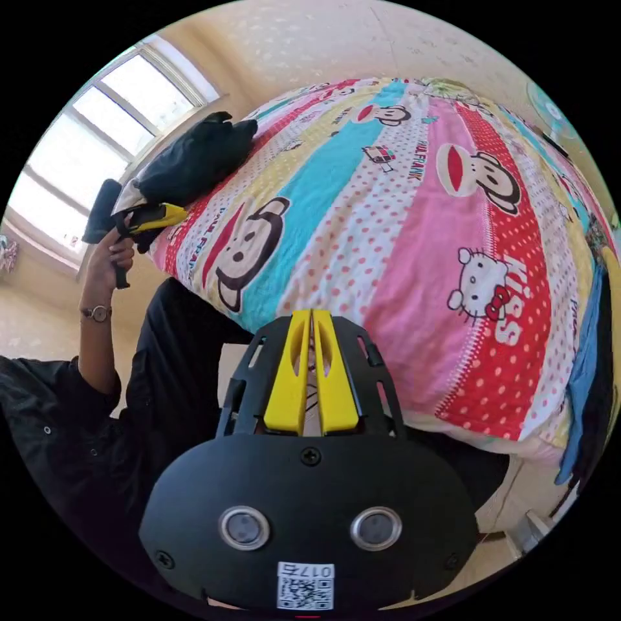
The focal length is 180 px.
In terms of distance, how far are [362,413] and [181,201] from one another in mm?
619

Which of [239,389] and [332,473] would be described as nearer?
[332,473]

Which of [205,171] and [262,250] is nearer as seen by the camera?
[262,250]

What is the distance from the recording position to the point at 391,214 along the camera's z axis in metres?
0.187

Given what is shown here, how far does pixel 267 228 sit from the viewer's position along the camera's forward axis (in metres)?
0.243

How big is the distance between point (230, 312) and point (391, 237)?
237 millimetres

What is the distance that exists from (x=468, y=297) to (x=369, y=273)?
103 mm

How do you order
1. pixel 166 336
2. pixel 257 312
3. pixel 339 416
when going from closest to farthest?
pixel 339 416
pixel 257 312
pixel 166 336

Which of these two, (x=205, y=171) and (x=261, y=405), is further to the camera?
(x=205, y=171)

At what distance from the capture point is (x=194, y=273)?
0.298 meters

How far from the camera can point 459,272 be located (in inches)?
5.57

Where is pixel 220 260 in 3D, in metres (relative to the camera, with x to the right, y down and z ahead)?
(-0.144, -0.089, 0.263)

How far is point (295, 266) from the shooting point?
0.209 m

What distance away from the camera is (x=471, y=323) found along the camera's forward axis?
12.9cm

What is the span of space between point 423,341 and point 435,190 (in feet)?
0.661

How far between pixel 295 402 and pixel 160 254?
566 mm

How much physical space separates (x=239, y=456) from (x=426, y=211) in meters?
0.259

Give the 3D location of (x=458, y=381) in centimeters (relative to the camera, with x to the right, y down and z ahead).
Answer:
(13.2, 5.8, 12.6)

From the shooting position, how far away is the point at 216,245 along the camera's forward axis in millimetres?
279

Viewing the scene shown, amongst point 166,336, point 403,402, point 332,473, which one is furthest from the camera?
point 166,336

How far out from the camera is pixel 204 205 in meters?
0.351

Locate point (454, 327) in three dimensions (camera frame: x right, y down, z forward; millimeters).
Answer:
(130, 10, 136)

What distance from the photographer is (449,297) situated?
0.464 feet
